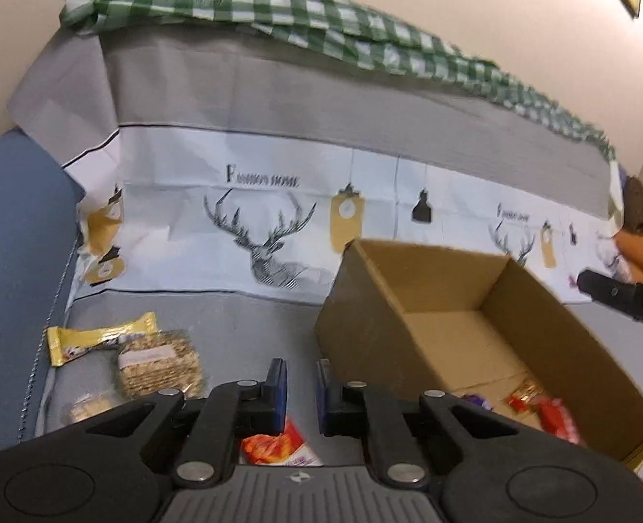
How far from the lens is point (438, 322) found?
1.539 feet

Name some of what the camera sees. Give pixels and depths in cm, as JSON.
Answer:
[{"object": "brown cardboard box", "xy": [467, 340], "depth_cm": 45.1}, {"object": "orange-red foil packet", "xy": [277, 446], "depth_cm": 27.3}]

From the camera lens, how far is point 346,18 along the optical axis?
1.684 ft

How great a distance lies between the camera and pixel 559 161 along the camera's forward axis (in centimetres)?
84.4

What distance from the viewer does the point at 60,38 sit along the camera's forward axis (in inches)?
13.01

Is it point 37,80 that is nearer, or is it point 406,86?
point 37,80

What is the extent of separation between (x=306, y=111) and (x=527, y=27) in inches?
31.43

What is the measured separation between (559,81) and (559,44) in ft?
0.450

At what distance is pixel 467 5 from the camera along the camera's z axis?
67.5 cm

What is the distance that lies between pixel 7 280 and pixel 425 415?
28.6cm

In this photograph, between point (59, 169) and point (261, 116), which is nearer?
point (59, 169)

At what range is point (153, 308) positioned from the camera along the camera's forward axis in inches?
14.50

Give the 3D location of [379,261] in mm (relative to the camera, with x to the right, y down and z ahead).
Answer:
(65, -1, 400)

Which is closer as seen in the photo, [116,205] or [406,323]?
[406,323]

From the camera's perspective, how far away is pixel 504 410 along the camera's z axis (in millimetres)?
352

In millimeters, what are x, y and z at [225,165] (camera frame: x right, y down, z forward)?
(-144, -148, 520)

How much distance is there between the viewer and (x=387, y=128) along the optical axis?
615mm

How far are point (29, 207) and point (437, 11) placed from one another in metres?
0.875
